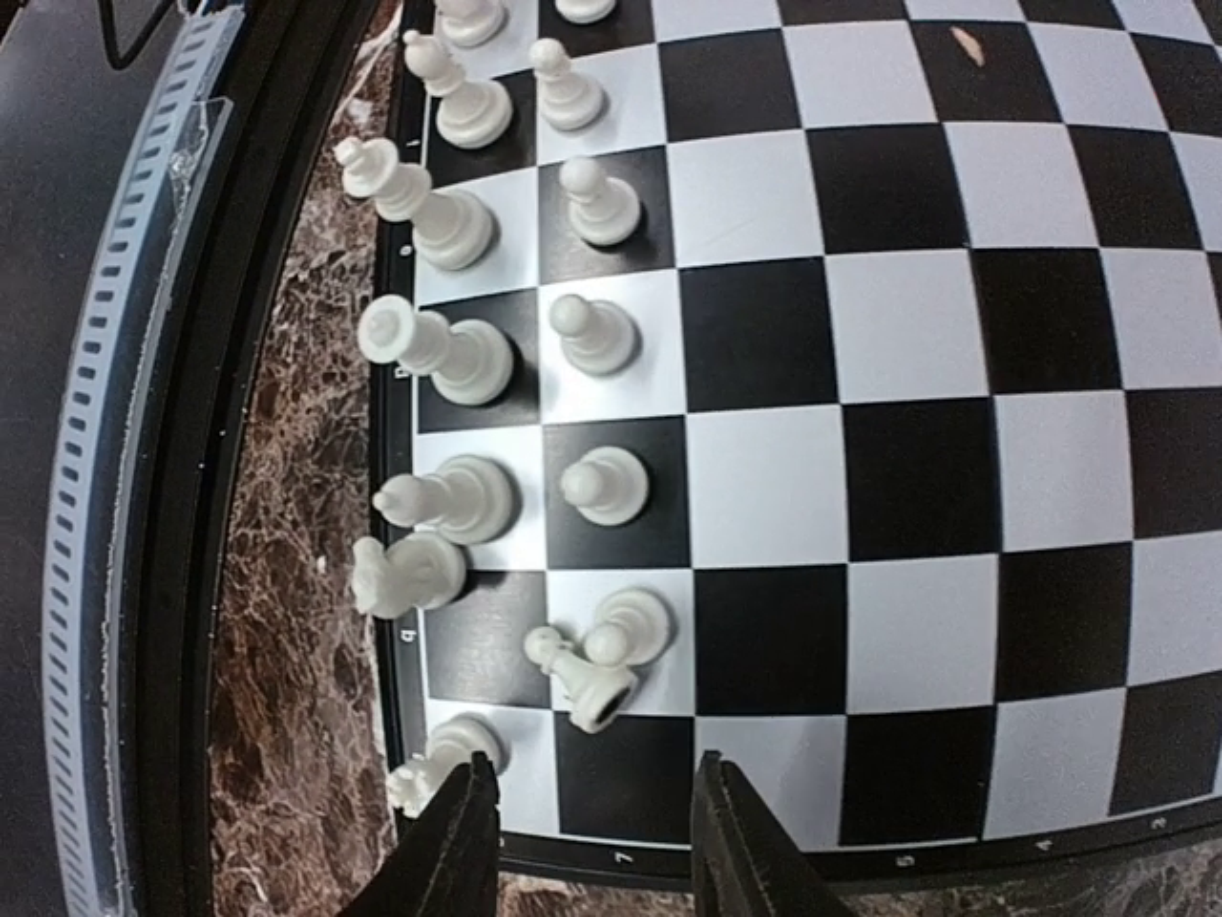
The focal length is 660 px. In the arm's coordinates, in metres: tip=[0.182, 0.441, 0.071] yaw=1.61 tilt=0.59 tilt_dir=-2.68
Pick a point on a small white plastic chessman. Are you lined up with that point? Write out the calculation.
Small white plastic chessman: at (464, 358)
Where the gripper would land: (644, 720)
Error right in the image ≈ -0.035 m
Error up in the image ≈ 0.076 m
Image right, in the arm's axes = (cos(yaw), sin(yaw)) = (cos(1.61), sin(1.61)) = (-0.039, 0.999)
Image up, in the arm's axes = (-sin(yaw), cos(yaw)) = (-0.999, -0.039)
Move = error right × image right + error up × image up = -0.035 × (-0.039, 0.999) + 0.076 × (-0.999, -0.039) = (-0.075, -0.038) m
New position = tip + move = (0.182, 0.441) + (-0.075, -0.038) = (0.107, 0.403) m
Distance to move = √((-0.075)² + (-0.038)²) = 0.084 m
Lined up (within 0.02 m)? 0.084 ≥ 0.02, so no
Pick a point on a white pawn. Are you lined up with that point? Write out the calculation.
White pawn: at (604, 205)
Where the gripper would land: (644, 720)
Error right in the image ≈ -0.006 m
Error up in the image ≈ 0.108 m
Image right, in the arm's axes = (cos(yaw), sin(yaw)) = (cos(1.61), sin(1.61)) = (-0.039, 0.999)
Image up, in the arm's axes = (-sin(yaw), cos(yaw)) = (-0.999, -0.039)
Move = error right × image right + error up × image up = -0.006 × (-0.039, 0.999) + 0.108 × (-0.999, -0.039) = (-0.108, -0.010) m
New position = tip + move = (0.182, 0.441) + (-0.108, -0.010) = (0.074, 0.431) m
Distance to move = √((-0.108)² + (-0.010)²) = 0.108 m
Lined up (within 0.02 m)? 0.108 ≥ 0.02, so no
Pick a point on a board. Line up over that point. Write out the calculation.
Board: at (919, 277)
Where the gripper would land: (644, 720)
Error right in the image ≈ 0.060 m
Error up in the image ≈ 0.092 m
Image right, in the arm's axes = (cos(yaw), sin(yaw)) = (cos(1.61), sin(1.61)) = (-0.039, 0.999)
Image up, in the arm's axes = (-sin(yaw), cos(yaw)) = (-0.999, -0.039)
Move = error right × image right + error up × image up = 0.060 × (-0.039, 0.999) + 0.092 × (-0.999, -0.039) = (-0.094, 0.056) m
New position = tip + move = (0.182, 0.441) + (-0.094, 0.056) = (0.088, 0.497) m
Distance to move = √((-0.094)² + 0.056²) = 0.109 m
Lined up to begin with (within 0.02 m)? 0.109 ≥ 0.02, so no
